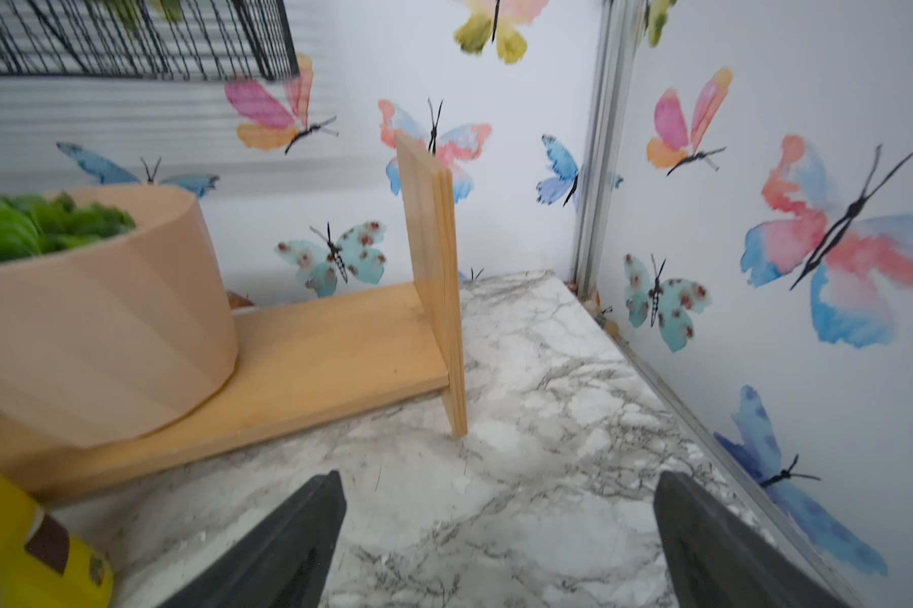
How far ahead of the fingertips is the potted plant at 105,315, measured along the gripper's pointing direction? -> I'd say 89 mm.
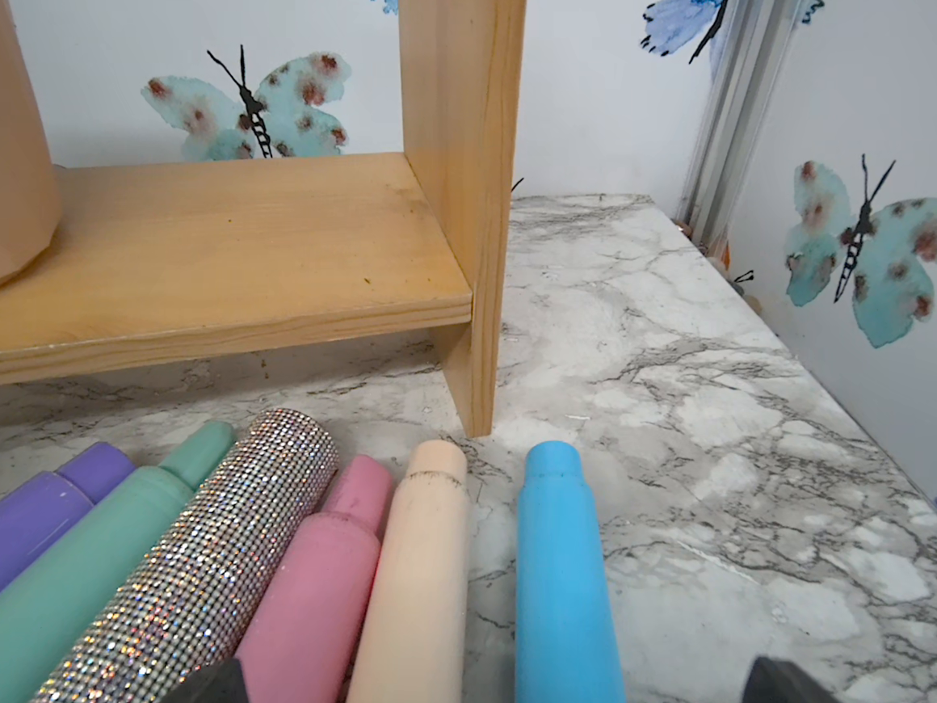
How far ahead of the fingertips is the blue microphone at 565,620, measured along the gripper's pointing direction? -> I'd say 60 mm.
